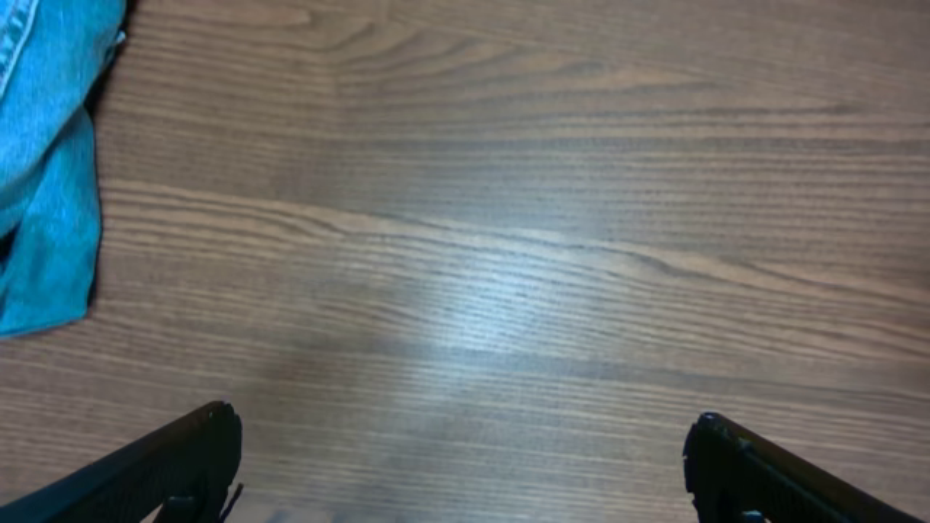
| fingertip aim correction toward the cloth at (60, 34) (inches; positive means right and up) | [-7.9, 2.8] |
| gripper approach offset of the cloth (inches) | 7.3 |
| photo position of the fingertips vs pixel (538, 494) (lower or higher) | higher |
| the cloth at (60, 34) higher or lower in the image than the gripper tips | higher |
